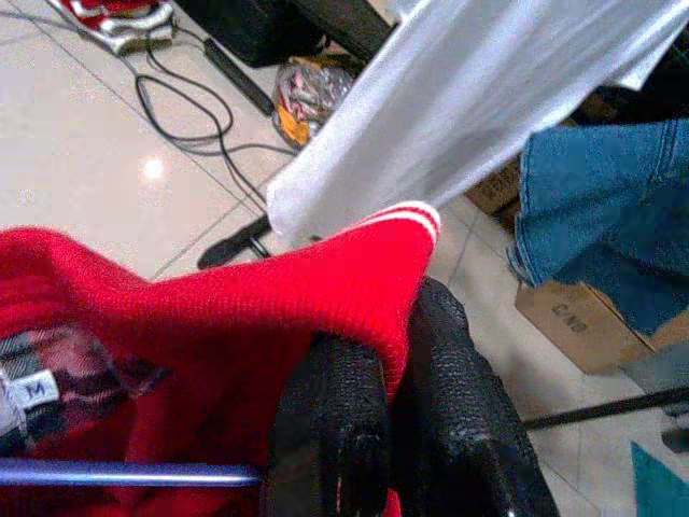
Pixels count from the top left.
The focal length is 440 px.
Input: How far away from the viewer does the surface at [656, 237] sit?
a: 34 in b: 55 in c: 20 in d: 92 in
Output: c: 20 in
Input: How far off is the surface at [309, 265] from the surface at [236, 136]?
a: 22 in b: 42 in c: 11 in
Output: b: 42 in
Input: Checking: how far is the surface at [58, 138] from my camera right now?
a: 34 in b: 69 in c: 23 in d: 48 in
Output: a: 34 in
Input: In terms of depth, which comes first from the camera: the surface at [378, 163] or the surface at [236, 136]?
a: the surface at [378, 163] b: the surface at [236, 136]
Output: a: the surface at [378, 163]
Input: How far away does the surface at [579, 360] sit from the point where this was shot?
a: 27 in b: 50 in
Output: b: 50 in
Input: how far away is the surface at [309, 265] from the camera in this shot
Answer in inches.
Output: 3 in
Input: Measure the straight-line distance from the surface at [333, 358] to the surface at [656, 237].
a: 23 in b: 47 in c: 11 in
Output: a: 23 in
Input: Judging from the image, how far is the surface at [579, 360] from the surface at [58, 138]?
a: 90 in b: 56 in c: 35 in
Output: b: 56 in
